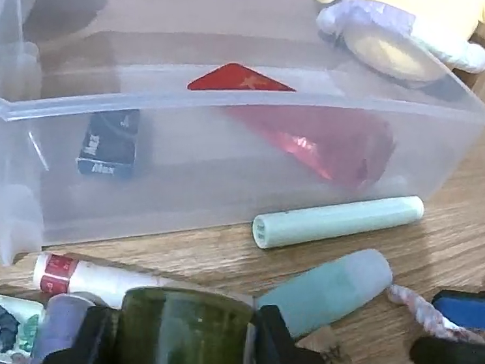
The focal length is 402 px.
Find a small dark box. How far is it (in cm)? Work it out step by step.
Position in the image: (111, 147)
Opposite edges: (82, 140), (136, 145)
Size in pixels = √((136 − 82)² + (145 − 140)²) = 54 px
True size ≈ 1.8 cm
Distance from the camera = focal length × true size ÷ size in pixels = 402 × 1.8 ÷ 54 = 13.4 cm
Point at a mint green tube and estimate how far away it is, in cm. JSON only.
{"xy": [338, 221], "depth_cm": 18.5}
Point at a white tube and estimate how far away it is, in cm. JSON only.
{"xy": [94, 274], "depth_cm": 14.4}
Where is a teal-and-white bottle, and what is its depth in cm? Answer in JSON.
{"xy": [327, 291], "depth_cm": 15.6}
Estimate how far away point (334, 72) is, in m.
0.310
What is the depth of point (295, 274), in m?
0.176
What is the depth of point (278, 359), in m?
0.092
